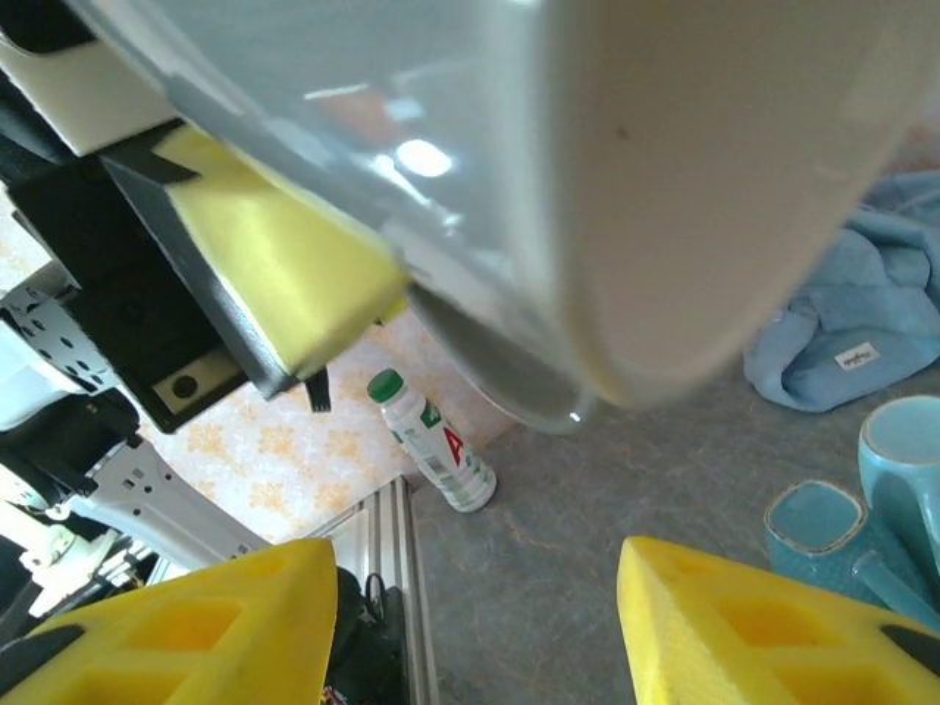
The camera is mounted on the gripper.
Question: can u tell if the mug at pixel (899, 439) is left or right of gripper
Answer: Right.

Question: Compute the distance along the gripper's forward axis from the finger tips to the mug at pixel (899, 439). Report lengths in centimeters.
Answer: 21.9 cm.

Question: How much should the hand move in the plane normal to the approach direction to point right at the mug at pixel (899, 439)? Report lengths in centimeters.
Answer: Right: 25.8 cm; down: 13.0 cm.

